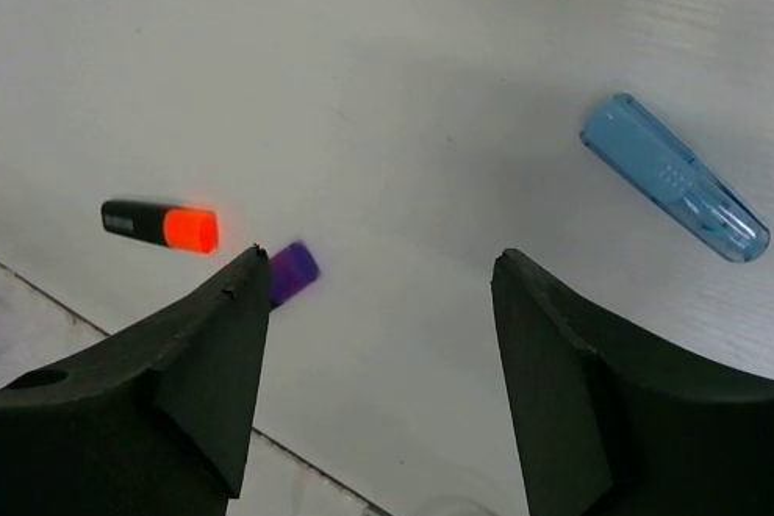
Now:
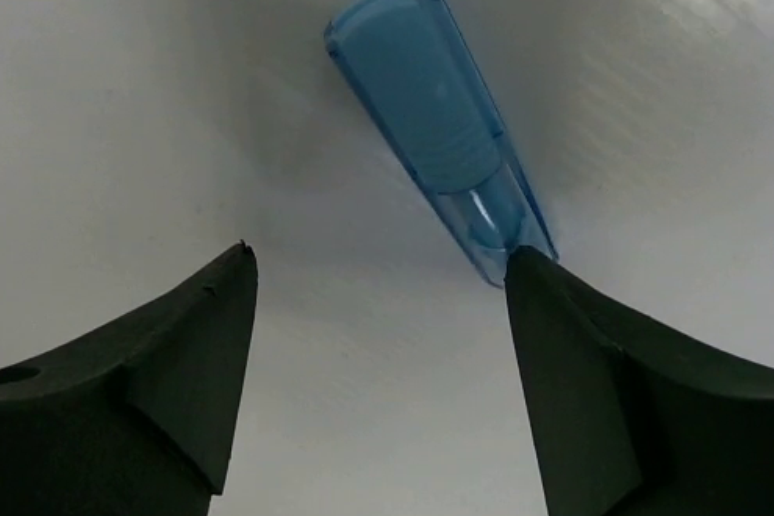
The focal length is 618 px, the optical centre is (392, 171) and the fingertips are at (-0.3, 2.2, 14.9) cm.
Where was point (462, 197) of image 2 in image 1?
[682, 203]
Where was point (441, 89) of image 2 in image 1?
[647, 145]
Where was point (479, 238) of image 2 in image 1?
[706, 226]
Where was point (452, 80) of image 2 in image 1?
[652, 138]
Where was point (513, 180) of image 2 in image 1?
[712, 185]
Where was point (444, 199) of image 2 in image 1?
[673, 206]
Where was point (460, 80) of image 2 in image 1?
[657, 139]
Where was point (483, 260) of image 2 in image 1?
[713, 242]
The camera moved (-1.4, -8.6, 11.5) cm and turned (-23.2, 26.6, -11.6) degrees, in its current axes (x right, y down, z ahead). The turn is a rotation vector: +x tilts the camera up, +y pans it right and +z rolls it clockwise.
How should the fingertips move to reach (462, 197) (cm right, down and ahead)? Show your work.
Same point in image 1: (682, 203)
Lens distortion: small
Corrected for the turn = (682, 203) rotated by (23.2, -26.6, 11.6) degrees = (394, -22)
Disparity in y = -22 - 197 = -219 px
Pixels from centre = -22 - 171 = -193 px
Depth = (focal length * move down - pixels from centre * move ahead) / disparity = (618 * (-8.6) - (-193) * 11.5) / (-219) = (-5314.8 - (-2219.5)) / (-219) = -3095.3 / (-219) = 14.1 cm
Right of the camera = (x - centre x) * depth / focal length = (462 - 392) * 14.1 / 618 = 1.6 cm
Down from the camera = (y - centre y) * depth / focal length = (197 - 171) * 14.1 / 618 = 0.6 cm
From the fingertips = (right, down, depth) - fingertips = (1.6, 0.6, 14.1) - (-0.3, 2.2, 14.9) = (1.9, -1.6, -0.8) cm
If I closed now, would that point be between the fingertips? maybe
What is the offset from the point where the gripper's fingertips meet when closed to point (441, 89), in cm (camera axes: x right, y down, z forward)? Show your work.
Same point in image 1: (647, 145)
Lens distortion: small
Corrected for the turn = (647, 145) rotated by (23.2, -26.6, 11.6) degrees = (380, -89)
Disparity in y = -89 - 89 = -178 px
Pixels from centre = -89 - 171 = -260 px
Depth = (focal length * move down - pixels from centre * move ahead) / disparity = (618 * (-8.6) - (-260) * 11.5) / (-178) = (-5314.8 - (-2990)) / (-178) = -2324.8 / (-178) = 13.1 cm
Right of the camera = (x - centre x) * depth / focal length = (441 - 392) * 13.1 / 618 = 1.0 cm
Down from the camera = (y - centre y) * depth / focal length = (89 - 171) * 13.1 / 618 = -1.7 cm
From the fingertips = (right, down, depth) - fingertips = (1.0, -1.7, 13.1) - (-0.3, 2.2, 14.9) = (1.3, -3.9, -1.8) cm
If I closed now, would that point be between the fingertips? no
